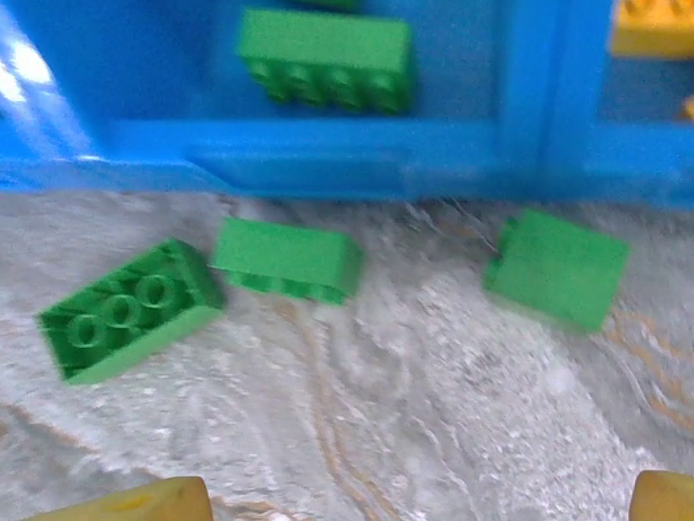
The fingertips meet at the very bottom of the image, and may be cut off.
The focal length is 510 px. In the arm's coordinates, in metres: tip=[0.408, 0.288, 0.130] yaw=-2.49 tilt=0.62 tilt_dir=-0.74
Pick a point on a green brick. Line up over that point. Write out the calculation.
Green brick: pixel (319, 59)
Where the gripper would land: (456, 443)
Offset right in the picture: about -0.043 m
Offset up in the picture: about 0.141 m
Picture right, in the arm's axes = (cos(yaw), sin(yaw)) = (cos(-2.49), sin(-2.49)) = (-0.795, -0.606)
Picture up, in the arm's axes = (-sin(yaw), cos(yaw)) = (0.606, -0.795)
Move = offset right * picture right + offset up * picture up = -0.043 * (-0.795, -0.606) + 0.141 * (0.606, -0.795) = (0.120, -0.086) m
Target = tip + move = (0.408, 0.288) + (0.120, -0.086) = (0.528, 0.202) m
Distance to move = sqrt(0.120^2 + (-0.086)^2) = 0.148 m
Lined up already (within 0.02 m)? 0.148 >= 0.02, so no
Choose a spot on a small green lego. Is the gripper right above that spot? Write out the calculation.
Small green lego: pixel (264, 256)
Where the gripper would land: (456, 443)
Offset right in the picture: about -0.064 m
Offset up in the picture: about 0.069 m
Picture right, in the arm's axes = (cos(yaw), sin(yaw)) = (cos(-2.49), sin(-2.49)) = (-0.795, -0.606)
Picture up, in the arm's axes = (-sin(yaw), cos(yaw)) = (0.606, -0.795)
Move = offset right * picture right + offset up * picture up = -0.064 * (-0.795, -0.606) + 0.069 * (0.606, -0.795) = (0.093, -0.016) m
Target = tip + move = (0.408, 0.288) + (0.093, -0.016) = (0.501, 0.272) m
Distance to move = sqrt(0.093^2 + (-0.016)^2) = 0.094 m
Lined up (within 0.02 m)? 0.094 >= 0.02, so no
